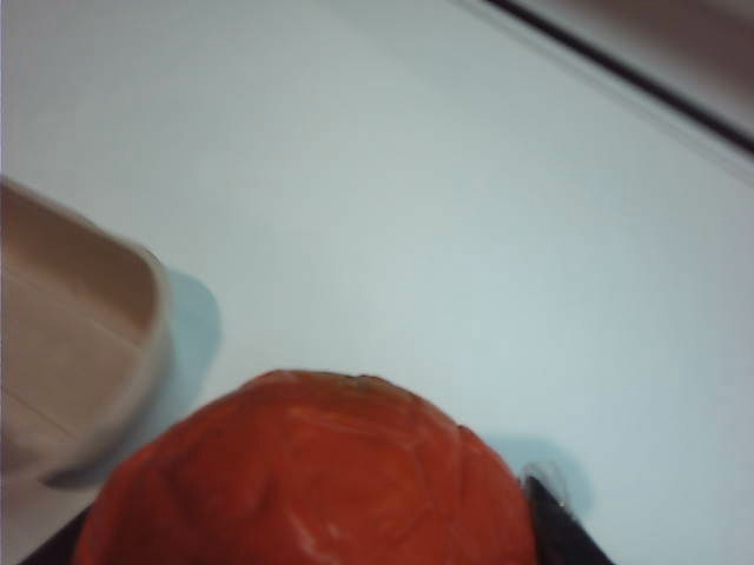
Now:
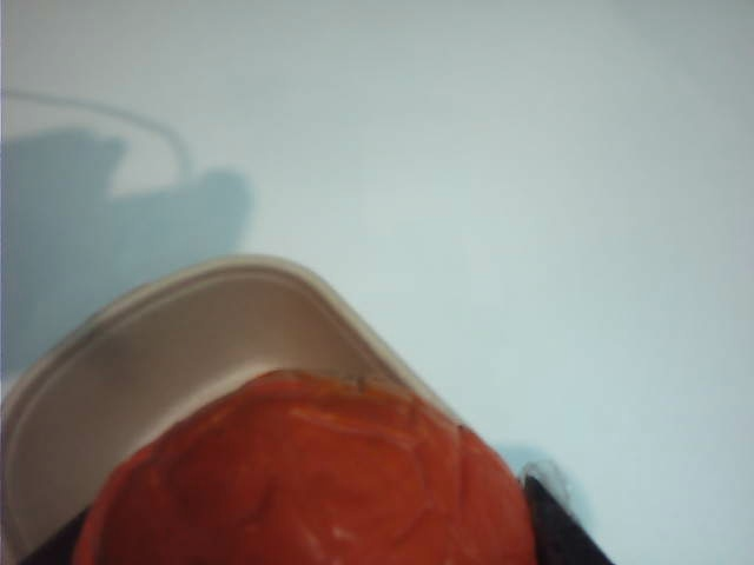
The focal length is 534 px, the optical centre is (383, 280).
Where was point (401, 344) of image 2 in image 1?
[82, 200]
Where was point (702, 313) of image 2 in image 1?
[281, 123]
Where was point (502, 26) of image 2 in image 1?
out of view
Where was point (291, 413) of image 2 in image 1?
on the gripper
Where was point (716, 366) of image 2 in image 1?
[287, 150]
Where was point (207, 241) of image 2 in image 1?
out of view
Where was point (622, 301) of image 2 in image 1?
[231, 131]
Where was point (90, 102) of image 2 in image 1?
out of view
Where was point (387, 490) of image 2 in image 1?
on the gripper
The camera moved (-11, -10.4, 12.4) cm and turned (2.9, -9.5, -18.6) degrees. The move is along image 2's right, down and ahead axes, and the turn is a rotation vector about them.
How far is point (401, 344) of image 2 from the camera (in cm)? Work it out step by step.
Same point in image 1: (82, 200)
Lens distortion: small
Corrected for the turn = (82, 200) rotated by (-2.9, 9.5, 18.6) degrees = (223, 161)
Parallax in y = 161 - 344 = -183 px
Pixels from centre = 161 - 280 = -119 px
Depth = (focal length * move down - pixels from centre * move ahead) / parallax = (534 * (-10.4) - (-119) * 12.4) / (-183) = (-5553.6 - (-1475.6)) / (-183) = -4078 / (-183) = 22.3 cm
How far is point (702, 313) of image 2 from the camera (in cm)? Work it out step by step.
Same point in image 1: (281, 123)
Lens distortion: small
Corrected for the turn = (281, 123) rotated by (-2.9, 9.5, 18.6) degrees = (420, 143)
Parallax in x = 420 - 702 = -282 px
Pixels from centre = 420 - 383 = 37 px
Depth = (focal length * move right - pixels from centre * move ahead) / parallax = (534 * (-11) - 37 * 12.4) / (-282) = (-5874 - 458.8) / (-282) = -6332.8 / (-282) = 22.5 cm
